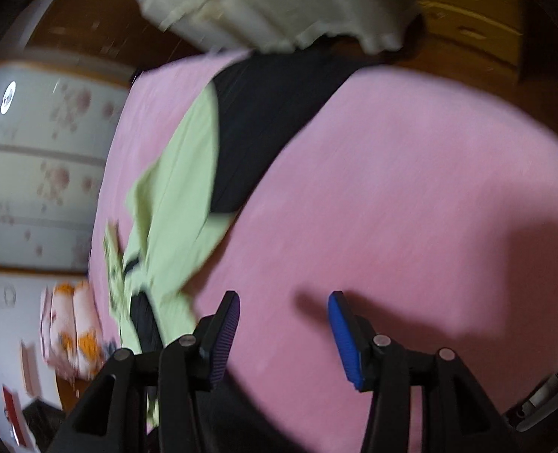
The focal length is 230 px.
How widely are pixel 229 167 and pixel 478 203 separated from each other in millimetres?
194

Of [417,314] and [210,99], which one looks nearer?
[417,314]

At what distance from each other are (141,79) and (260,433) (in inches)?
53.64

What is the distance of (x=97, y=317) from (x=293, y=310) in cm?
168.5

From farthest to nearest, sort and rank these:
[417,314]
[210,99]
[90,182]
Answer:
1. [90,182]
2. [210,99]
3. [417,314]

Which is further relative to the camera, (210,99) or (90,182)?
(90,182)

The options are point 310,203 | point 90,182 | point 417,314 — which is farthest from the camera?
point 90,182

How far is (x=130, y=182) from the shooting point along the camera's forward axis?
0.502 m

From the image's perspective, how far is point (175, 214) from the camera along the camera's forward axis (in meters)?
0.253

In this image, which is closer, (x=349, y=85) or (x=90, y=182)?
(x=349, y=85)

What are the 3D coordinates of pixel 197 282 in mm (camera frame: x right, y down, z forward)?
(-87, 58, 230)

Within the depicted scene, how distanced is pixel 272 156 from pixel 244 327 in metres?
0.140

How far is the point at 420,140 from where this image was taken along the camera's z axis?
0.108 metres

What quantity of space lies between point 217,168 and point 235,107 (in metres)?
0.069

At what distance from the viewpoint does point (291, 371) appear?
145 millimetres

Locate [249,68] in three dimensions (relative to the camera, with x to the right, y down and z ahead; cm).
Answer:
(-3.4, -18.1, 21.8)

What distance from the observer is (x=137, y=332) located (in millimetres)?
379

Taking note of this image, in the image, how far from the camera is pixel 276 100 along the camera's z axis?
0.182 metres

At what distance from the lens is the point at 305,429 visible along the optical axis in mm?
130

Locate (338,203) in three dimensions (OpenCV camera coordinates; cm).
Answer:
(3.6, -1.4, 13.6)

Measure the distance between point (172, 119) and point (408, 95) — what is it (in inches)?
14.44

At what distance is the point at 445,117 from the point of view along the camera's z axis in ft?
0.317

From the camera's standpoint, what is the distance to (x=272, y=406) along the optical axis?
0.153 meters
